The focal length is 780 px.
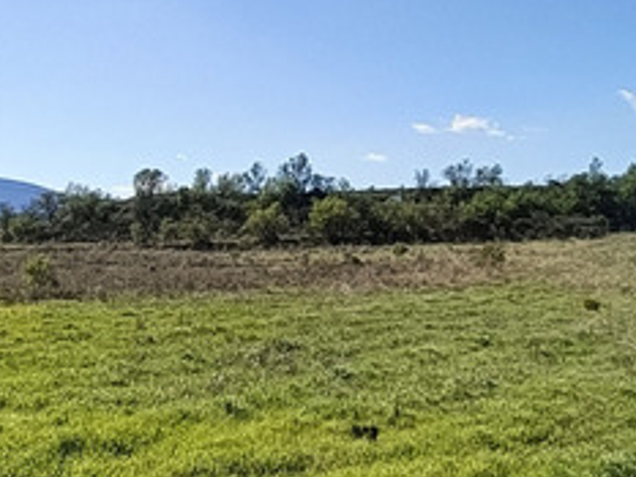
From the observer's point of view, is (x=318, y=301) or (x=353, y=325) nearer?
(x=353, y=325)

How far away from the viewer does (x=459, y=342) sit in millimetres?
21281

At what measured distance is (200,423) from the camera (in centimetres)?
1316

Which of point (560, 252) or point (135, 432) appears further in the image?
point (560, 252)

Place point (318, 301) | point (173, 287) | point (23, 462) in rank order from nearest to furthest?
point (23, 462) < point (318, 301) < point (173, 287)

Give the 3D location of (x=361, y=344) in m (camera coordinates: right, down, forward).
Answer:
(1.30, 2.92, 21.11)

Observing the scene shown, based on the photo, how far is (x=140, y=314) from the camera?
1103 inches

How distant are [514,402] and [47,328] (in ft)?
51.1

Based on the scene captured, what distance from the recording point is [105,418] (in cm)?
1333

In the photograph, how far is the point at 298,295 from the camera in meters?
34.6

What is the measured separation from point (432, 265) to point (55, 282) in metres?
22.7

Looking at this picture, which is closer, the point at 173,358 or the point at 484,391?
the point at 484,391

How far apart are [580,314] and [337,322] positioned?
867cm

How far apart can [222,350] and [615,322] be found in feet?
42.0

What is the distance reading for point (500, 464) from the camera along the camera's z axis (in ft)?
34.7

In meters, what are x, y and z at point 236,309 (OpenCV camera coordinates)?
(-2.91, 2.71, 29.58)

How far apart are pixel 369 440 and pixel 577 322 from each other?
14761 millimetres

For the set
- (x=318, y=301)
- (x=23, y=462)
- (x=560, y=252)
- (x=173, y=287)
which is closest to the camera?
(x=23, y=462)

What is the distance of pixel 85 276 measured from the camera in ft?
146

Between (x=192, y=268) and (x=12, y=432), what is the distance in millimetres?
37587

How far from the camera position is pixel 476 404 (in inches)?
561

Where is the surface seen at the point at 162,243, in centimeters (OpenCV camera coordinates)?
(-1456, 64, 7637)

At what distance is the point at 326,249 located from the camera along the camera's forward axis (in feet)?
222
